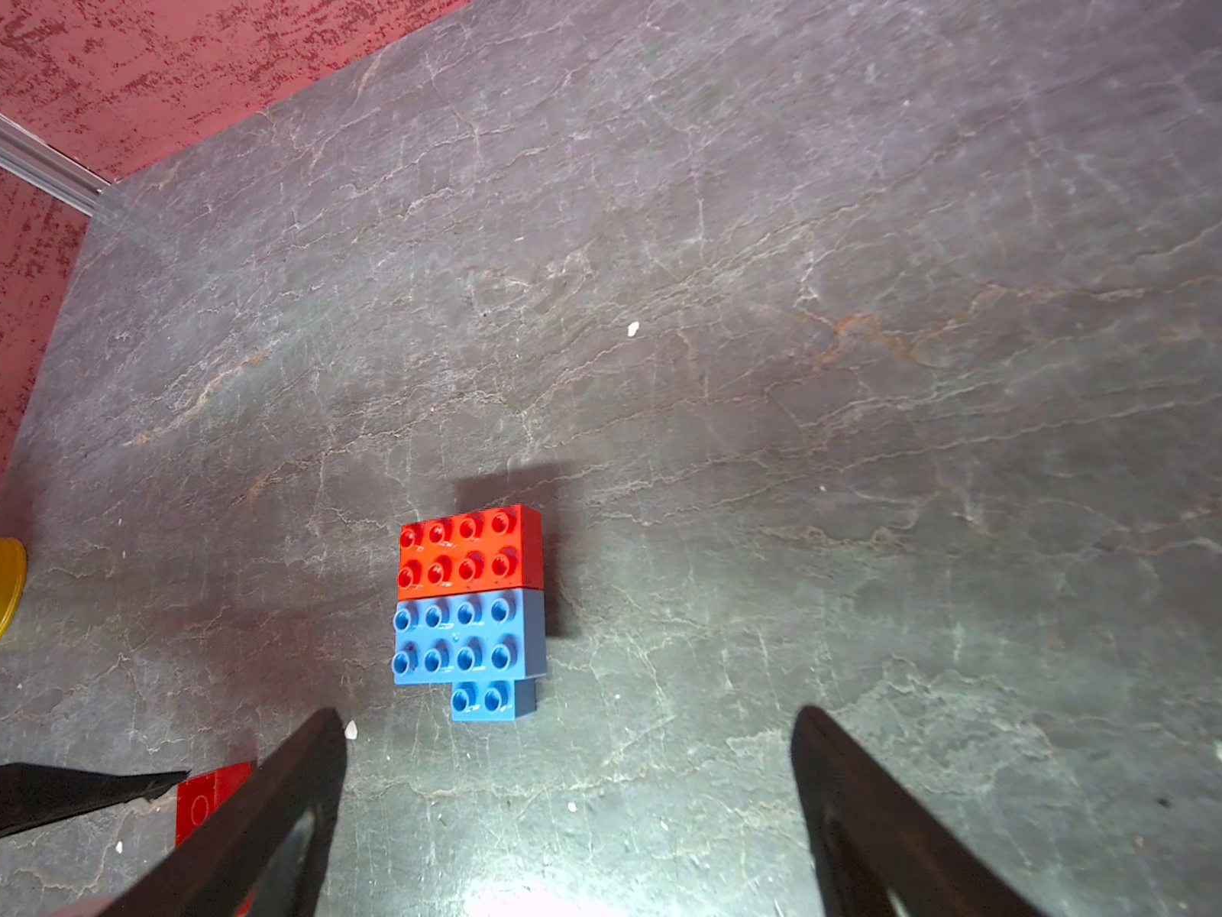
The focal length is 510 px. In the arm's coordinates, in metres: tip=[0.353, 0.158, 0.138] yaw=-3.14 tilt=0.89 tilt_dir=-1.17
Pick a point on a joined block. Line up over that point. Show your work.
Joined block: pixel (471, 605)
Where the gripper would land: (708, 690)
Error right in the image ≈ -0.083 m
Error up in the image ≈ 0.028 m
Image right, in the arm's axes = (cos(yaw), sin(yaw)) = (cos(-3.14), sin(-3.14)) = (-1.000, -0.002)
Image up, in the arm's axes = (-sin(yaw), cos(yaw)) = (0.002, -1.000)
Move = error right * image right + error up * image up = -0.083 * (-1.000, -0.002) + 0.028 * (0.002, -1.000) = (0.083, -0.028) m
Target = tip + move = (0.353, 0.158) + (0.083, -0.028) = (0.436, 0.130) m
Length of the move = sqrt(0.083^2 + (-0.028)^2) = 0.088 m
Already lined up (within 0.02 m)? 0.088 >= 0.02, so no
